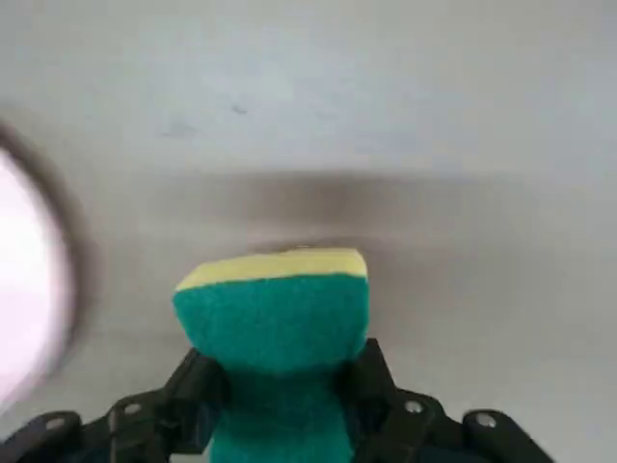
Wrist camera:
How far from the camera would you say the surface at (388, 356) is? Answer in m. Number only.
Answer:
0.229
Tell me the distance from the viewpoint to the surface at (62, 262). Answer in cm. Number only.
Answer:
20.3
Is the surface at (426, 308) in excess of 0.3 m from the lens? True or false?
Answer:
False.
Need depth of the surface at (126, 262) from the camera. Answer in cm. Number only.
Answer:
22.0
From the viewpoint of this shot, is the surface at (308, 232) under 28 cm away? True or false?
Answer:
True.
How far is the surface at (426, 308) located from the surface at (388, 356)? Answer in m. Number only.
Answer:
0.038
